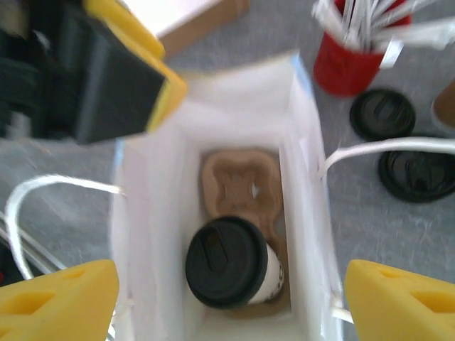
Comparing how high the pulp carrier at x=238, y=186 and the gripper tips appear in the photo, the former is higher.
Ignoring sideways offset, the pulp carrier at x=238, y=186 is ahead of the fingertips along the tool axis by 28.4 centimetres.
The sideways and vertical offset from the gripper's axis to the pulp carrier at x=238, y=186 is 1.1 centimetres to the right and 12.9 centimetres down.
